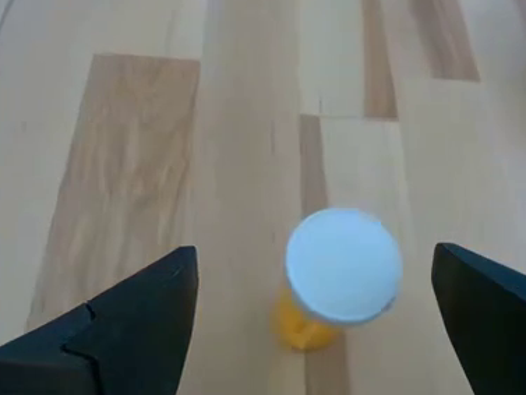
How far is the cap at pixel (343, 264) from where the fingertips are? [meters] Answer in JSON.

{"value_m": 0.012}

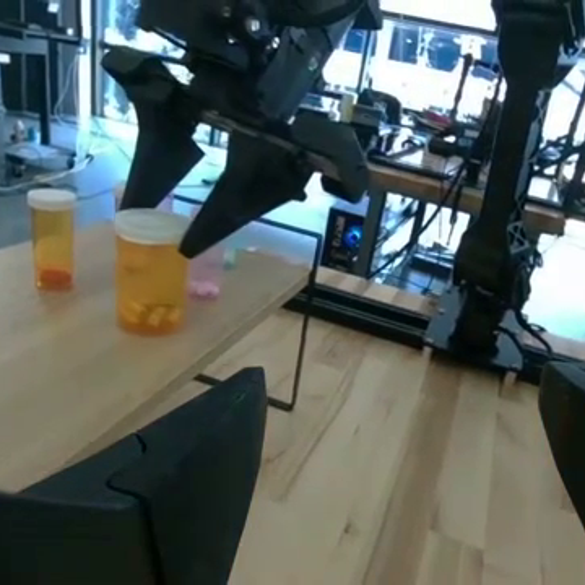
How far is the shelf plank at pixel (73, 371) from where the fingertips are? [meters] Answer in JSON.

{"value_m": 0.220}

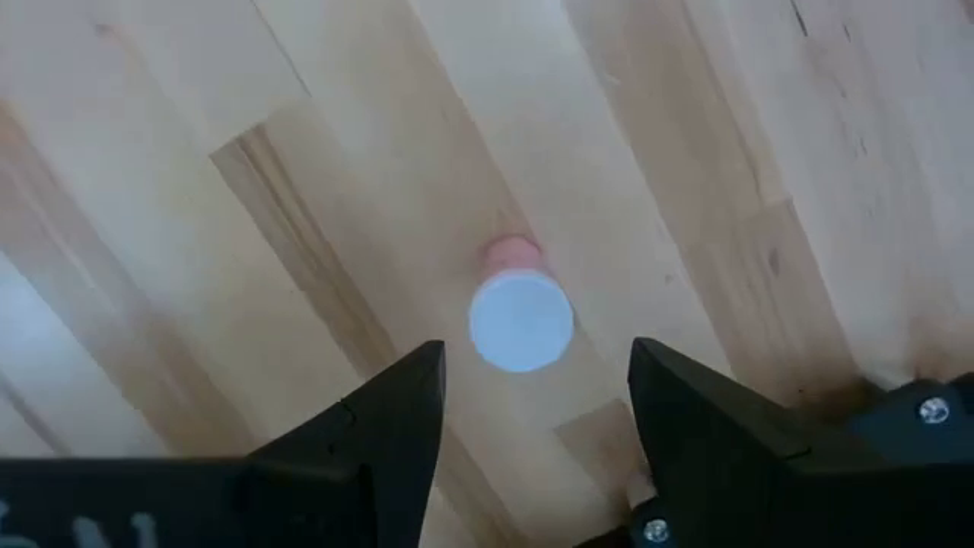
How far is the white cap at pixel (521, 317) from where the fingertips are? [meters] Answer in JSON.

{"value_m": 0.021}

